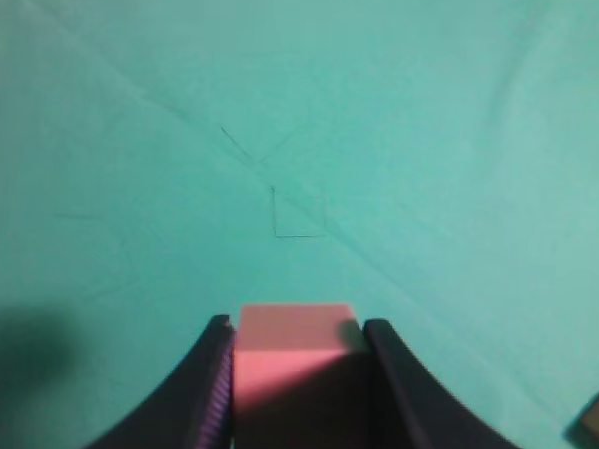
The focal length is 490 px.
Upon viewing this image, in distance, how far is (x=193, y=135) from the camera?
0.901 ft

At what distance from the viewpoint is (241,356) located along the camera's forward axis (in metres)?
0.104

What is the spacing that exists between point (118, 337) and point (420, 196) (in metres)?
0.187

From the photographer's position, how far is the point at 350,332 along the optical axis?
4.54 inches

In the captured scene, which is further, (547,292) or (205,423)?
(547,292)

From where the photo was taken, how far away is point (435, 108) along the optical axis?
28.7cm

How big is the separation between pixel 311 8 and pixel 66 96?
0.145 metres

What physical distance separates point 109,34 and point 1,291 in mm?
150

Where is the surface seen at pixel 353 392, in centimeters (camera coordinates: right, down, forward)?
(1.2, 3.6, 10.7)

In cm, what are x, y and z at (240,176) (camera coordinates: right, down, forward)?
(-3.3, -2.7, 27.7)

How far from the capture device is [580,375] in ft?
0.978

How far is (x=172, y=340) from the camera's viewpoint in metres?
0.274

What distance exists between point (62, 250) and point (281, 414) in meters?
0.205

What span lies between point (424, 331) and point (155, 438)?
238 millimetres

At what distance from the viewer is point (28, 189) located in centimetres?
26.7

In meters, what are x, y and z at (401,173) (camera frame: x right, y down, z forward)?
(0.059, -0.030, 0.285)

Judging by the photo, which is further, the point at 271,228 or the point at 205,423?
the point at 271,228

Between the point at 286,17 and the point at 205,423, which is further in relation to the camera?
the point at 286,17

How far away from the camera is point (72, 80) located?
26.9 cm

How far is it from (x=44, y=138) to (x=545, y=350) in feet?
1.019

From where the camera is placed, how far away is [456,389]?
0.291 m
